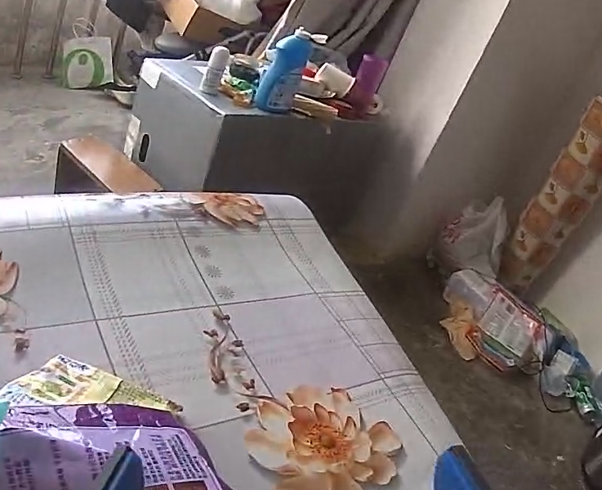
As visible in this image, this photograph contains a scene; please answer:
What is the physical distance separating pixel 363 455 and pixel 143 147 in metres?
1.030

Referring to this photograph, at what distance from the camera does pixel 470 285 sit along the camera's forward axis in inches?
55.93

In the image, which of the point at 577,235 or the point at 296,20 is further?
the point at 577,235

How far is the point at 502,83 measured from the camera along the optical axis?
51.65 inches

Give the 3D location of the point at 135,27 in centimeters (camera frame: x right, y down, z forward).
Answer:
(-55.6, -77.6, 156.7)

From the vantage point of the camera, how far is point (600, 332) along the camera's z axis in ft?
4.928

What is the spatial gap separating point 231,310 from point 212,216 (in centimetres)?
11.6

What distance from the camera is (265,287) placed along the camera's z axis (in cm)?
41.5

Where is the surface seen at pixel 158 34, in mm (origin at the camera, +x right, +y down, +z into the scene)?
(-470, -732, 1562)

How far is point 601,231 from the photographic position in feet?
4.918

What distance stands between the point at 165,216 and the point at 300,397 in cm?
20.3

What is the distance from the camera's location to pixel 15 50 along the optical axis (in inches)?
70.42

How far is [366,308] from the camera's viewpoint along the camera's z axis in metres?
0.451

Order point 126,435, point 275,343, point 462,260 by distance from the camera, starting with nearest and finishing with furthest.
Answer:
point 126,435
point 275,343
point 462,260

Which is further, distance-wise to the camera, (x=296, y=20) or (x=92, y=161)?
(x=296, y=20)

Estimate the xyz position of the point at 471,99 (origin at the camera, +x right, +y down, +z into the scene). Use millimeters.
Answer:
(465, -413, 1293)

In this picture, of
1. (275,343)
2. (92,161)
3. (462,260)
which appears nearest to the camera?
(275,343)

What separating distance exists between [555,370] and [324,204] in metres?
0.829

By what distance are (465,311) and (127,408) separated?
1300mm

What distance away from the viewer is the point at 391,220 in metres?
1.463

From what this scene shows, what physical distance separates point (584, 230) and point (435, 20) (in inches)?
33.91

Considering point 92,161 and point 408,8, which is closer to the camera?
point 92,161

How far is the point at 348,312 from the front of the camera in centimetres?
43.4
